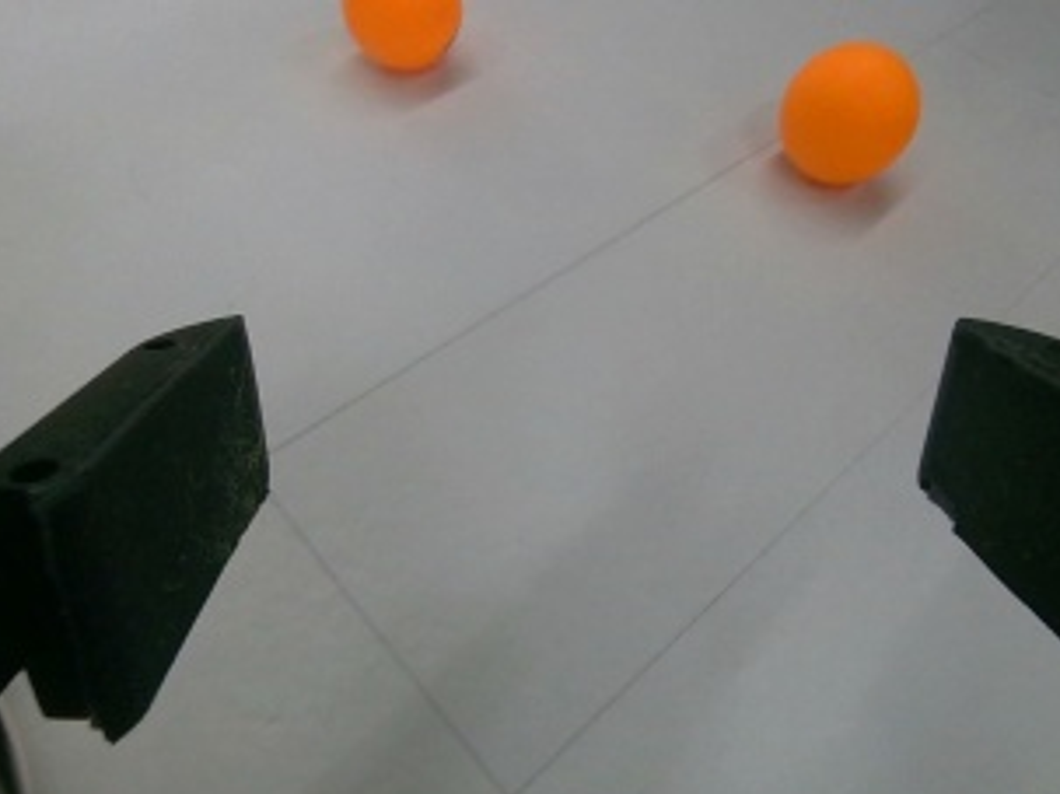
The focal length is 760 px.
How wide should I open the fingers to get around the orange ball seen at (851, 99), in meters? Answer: 0.038 metres.
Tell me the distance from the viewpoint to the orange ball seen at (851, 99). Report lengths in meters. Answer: 0.214 metres.
